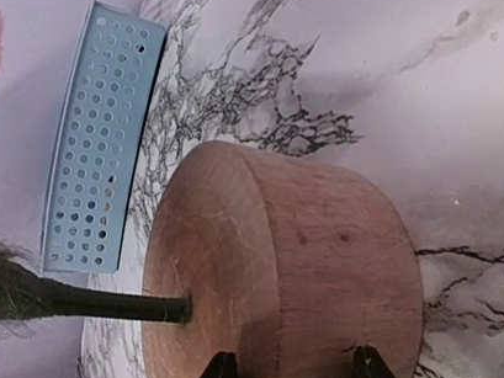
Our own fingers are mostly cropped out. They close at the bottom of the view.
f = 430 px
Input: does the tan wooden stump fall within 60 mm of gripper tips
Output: Yes.
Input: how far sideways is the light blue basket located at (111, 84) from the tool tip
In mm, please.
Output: 175 mm left.
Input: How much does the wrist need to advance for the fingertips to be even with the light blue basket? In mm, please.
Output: Approx. 317 mm.
